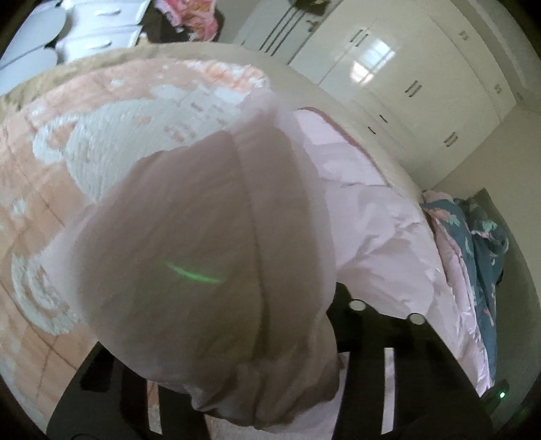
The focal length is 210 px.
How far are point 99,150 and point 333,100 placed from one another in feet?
4.130

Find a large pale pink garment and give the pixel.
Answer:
(202, 237)

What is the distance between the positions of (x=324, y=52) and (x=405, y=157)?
1.545 metres

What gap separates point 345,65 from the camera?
168.9 cm

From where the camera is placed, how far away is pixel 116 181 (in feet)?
0.509

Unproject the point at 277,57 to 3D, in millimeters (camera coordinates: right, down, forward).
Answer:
(93, -2140, 2220)

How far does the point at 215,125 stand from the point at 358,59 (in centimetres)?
223.9

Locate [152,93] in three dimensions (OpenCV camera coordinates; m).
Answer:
(-0.178, -0.186, 0.239)

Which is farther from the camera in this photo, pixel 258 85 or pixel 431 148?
pixel 431 148

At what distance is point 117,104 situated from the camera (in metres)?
0.191

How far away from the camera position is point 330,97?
111.6cm

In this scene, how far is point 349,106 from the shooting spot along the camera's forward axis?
6.487 ft

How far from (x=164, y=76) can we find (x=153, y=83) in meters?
0.042

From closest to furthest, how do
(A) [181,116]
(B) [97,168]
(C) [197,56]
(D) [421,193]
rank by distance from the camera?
(B) [97,168]
(A) [181,116]
(C) [197,56]
(D) [421,193]

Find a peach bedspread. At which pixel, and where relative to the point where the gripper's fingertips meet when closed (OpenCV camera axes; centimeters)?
(118, 135), offset (-17.0, -12.5, 4.5)

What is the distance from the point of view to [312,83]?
1.083m

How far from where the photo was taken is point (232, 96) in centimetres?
35.7

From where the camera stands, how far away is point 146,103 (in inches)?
8.75

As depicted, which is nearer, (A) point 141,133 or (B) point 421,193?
(A) point 141,133
